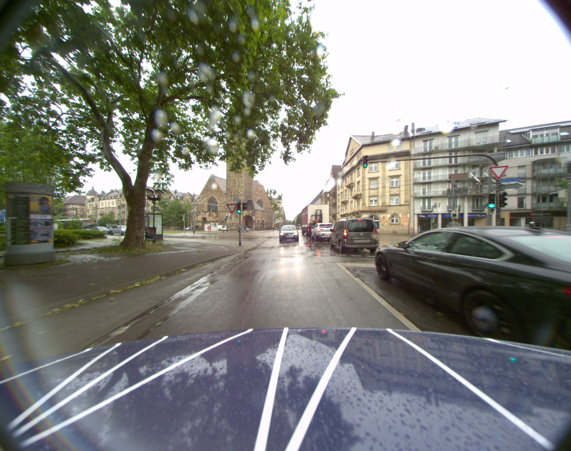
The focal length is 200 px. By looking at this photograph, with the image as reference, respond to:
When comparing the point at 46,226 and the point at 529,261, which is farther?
the point at 46,226

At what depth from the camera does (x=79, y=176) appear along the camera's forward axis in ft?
47.1

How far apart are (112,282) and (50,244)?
4.31 meters

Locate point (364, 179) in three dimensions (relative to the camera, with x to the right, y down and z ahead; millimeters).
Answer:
(16384, -10248, 42340)

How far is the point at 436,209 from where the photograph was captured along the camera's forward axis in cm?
3727

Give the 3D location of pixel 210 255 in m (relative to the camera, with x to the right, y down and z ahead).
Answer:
(-3.99, 1.44, 10.47)

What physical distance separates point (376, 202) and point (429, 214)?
945 centimetres

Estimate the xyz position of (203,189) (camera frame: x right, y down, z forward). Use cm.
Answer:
(-3187, -1440, 7654)

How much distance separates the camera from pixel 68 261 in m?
8.35

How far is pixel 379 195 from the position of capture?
41144 mm

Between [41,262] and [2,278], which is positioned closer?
[2,278]

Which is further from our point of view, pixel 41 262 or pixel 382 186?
pixel 382 186

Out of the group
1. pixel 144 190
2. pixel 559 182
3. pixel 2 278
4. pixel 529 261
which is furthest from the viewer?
pixel 559 182

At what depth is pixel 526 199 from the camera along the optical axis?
115 feet

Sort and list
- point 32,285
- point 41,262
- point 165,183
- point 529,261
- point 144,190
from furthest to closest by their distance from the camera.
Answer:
point 165,183 > point 144,190 > point 41,262 > point 32,285 > point 529,261

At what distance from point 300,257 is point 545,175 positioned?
49.3m

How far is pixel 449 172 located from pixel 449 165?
129 centimetres

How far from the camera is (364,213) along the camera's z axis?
42.3m

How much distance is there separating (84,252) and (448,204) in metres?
48.1

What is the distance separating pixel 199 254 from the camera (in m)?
10.4

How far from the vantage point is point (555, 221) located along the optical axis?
110ft

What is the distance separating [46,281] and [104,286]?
183cm

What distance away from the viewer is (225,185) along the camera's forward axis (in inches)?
3011
